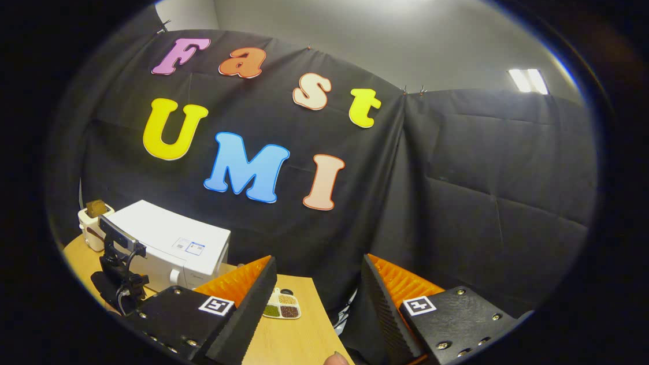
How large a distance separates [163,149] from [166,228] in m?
0.423

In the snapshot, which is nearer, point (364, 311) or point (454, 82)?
point (364, 311)

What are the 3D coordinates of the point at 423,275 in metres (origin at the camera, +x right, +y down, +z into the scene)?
(0.416, 0.436, 0.596)

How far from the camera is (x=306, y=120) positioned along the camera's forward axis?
31.98 inches

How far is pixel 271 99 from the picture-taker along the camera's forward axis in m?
0.738

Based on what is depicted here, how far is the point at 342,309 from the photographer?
37.75 inches

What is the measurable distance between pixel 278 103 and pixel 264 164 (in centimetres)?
32.7

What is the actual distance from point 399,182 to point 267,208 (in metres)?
0.639

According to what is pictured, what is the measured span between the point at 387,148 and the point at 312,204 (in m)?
0.538

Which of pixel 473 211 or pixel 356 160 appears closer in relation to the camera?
pixel 473 211

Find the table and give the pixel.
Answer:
[290, 339]

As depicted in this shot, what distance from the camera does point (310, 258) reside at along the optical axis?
85.9 centimetres

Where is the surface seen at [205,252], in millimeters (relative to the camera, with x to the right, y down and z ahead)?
(-342, 230, 417)

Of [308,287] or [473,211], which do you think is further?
[308,287]

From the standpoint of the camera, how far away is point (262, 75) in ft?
2.315

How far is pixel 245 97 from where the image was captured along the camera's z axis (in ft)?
2.270

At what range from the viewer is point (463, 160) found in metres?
0.621

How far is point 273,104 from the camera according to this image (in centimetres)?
74.4
